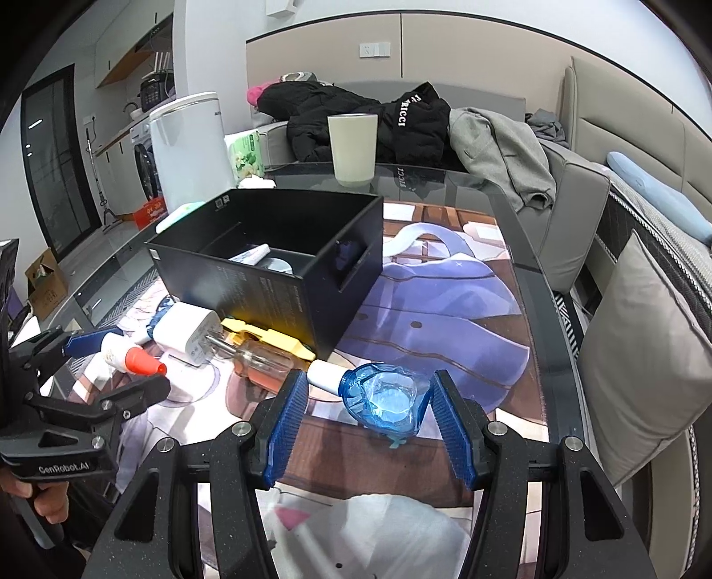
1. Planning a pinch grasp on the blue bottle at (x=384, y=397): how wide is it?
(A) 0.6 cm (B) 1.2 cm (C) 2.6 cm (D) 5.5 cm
(C)
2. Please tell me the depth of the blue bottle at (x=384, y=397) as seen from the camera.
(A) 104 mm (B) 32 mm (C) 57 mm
(A)
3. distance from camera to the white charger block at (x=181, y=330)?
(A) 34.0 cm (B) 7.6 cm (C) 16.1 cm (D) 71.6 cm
(C)
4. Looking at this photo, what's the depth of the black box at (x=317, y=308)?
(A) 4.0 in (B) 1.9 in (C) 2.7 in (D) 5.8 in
(D)
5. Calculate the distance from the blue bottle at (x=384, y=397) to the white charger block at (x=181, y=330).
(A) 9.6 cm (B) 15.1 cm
(B)
